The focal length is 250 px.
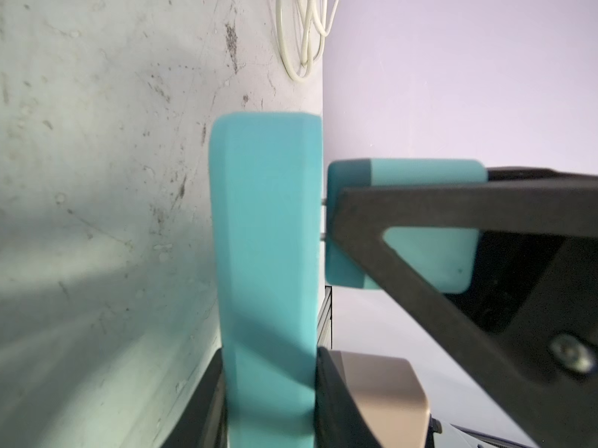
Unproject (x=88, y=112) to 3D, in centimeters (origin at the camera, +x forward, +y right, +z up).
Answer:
(7.8, -7.2, 3.6)

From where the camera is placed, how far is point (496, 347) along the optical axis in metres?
0.075

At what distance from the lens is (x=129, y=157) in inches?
3.68

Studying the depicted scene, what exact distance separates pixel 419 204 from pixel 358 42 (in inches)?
22.30

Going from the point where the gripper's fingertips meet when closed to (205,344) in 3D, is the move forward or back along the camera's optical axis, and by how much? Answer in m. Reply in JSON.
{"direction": "forward", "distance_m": 0.050}

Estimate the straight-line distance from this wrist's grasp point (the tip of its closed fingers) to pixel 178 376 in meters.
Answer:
0.062

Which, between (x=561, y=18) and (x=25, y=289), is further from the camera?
(x=561, y=18)

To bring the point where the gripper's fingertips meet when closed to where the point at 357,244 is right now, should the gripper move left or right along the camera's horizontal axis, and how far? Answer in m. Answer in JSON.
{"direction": "right", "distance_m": 0.028}

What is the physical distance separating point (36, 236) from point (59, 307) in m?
0.022

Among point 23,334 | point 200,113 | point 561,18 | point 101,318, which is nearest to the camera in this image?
point 23,334

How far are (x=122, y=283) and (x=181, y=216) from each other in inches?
1.62

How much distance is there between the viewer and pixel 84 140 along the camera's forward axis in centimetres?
7.7

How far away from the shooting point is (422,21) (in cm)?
49.6

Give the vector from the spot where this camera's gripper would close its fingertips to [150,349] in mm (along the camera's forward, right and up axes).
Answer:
(12, -55, -3)

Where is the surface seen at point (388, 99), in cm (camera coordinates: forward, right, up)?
(53.0, 17.8, 23.7)

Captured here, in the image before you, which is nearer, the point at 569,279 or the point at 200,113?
the point at 569,279

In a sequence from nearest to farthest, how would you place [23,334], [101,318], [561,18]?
[23,334] → [101,318] → [561,18]

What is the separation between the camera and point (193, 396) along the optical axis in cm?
6.9

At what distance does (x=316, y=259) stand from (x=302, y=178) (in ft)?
0.072

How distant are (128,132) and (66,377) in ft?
0.271

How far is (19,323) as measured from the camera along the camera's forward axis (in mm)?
62

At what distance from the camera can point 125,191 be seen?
0.302 ft

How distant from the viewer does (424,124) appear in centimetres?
52.9

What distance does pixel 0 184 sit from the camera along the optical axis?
58 mm

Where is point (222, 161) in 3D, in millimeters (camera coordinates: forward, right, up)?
(64, -20, 15)
